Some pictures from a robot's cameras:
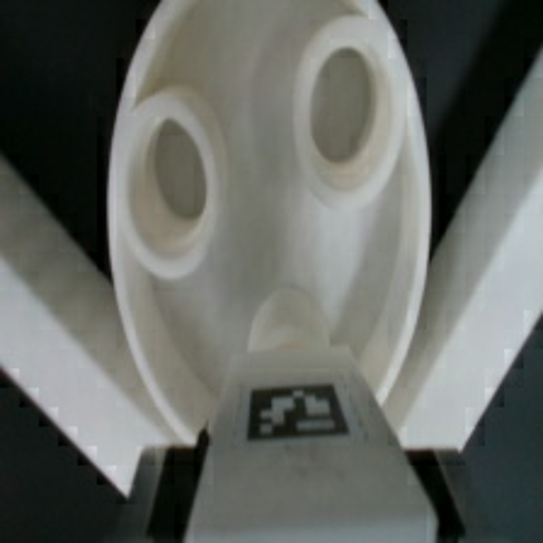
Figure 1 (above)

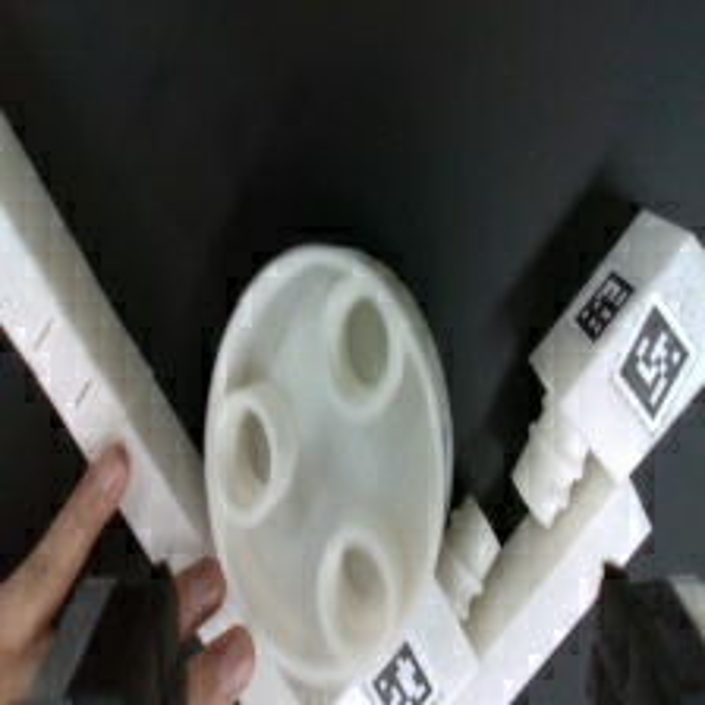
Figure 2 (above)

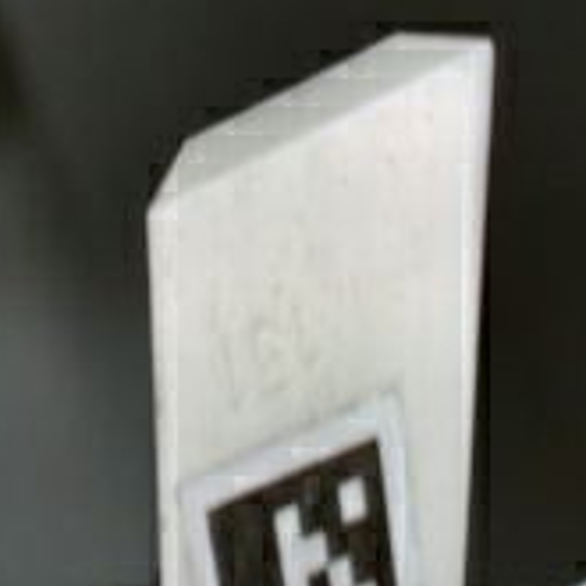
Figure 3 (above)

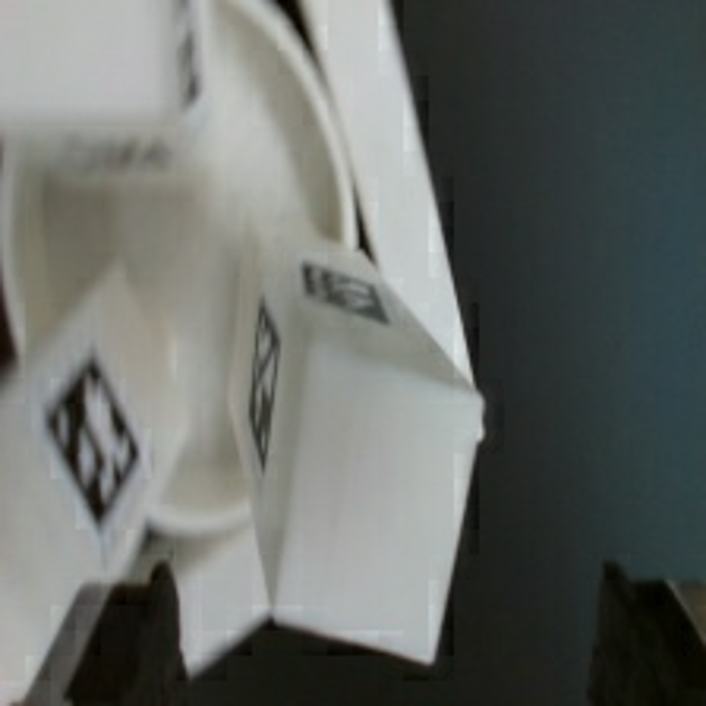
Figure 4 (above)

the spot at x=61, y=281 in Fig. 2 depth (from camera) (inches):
8.2
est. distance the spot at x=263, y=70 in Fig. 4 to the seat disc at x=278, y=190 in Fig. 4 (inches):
0.9
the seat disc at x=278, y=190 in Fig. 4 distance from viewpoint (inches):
6.7
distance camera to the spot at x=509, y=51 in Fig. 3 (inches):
4.3
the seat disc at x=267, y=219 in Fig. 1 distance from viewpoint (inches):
5.6
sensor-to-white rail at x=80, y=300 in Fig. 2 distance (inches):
8.4
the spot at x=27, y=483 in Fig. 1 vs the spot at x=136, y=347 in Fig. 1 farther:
spot at x=27, y=483 in Fig. 1
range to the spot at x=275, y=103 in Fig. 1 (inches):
5.3
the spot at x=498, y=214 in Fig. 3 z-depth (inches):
4.5
